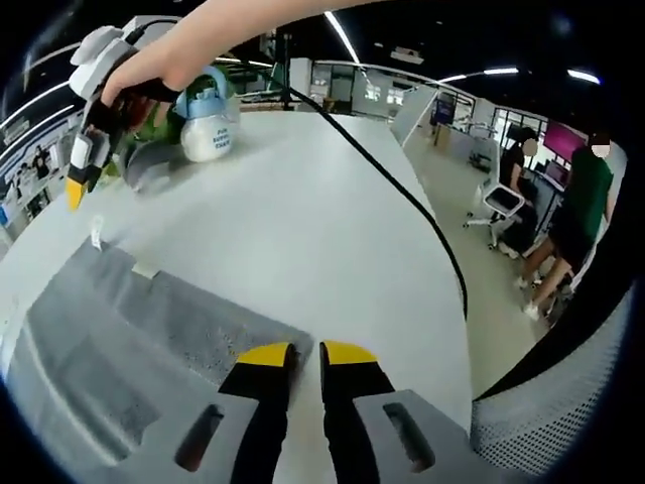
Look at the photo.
As the crow flies, the surface at (225, 315) to the surface at (214, 364) is 3.8 centimetres.
The camera's distance to the surface at (225, 315) comes out to 13.5 centimetres.
The z-distance from the camera to the surface at (297, 187) is 28.9 centimetres.
Between the surface at (415, 118) and the surface at (214, 364), the one lying at greater depth is the surface at (415, 118).
